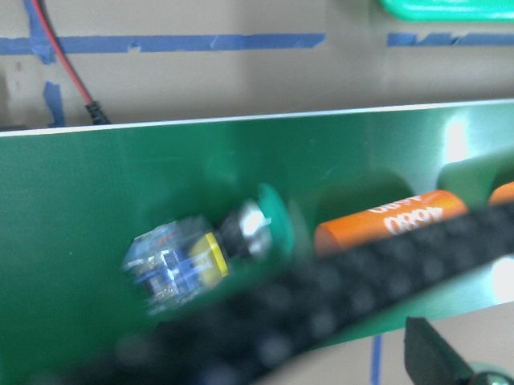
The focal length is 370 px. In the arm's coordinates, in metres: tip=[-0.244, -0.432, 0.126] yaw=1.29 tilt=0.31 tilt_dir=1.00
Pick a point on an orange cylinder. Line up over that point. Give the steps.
Orange cylinder: at (398, 216)
Where the gripper would land: (287, 326)
Offset right in the picture ≈ 0.087 m
Offset up in the picture ≈ 0.029 m
Picture right, in the arm's axes = (cos(yaw), sin(yaw)) = (cos(1.29), sin(1.29)) = (0.277, 0.961)
Picture up, in the arm's axes = (-sin(yaw), cos(yaw)) = (-0.961, 0.277)
Move = offset right × picture right + offset up × picture up = 0.087 × (0.277, 0.961) + 0.029 × (-0.961, 0.277) = (-0.004, 0.092) m
Goal = tip + move = (-0.244, -0.432) + (-0.004, 0.092) = (-0.248, -0.340) m
Distance to move = √((-0.004)² + 0.092²) = 0.092 m
Already lined up (within 0.02 m)? 0.092 ≥ 0.02, so no
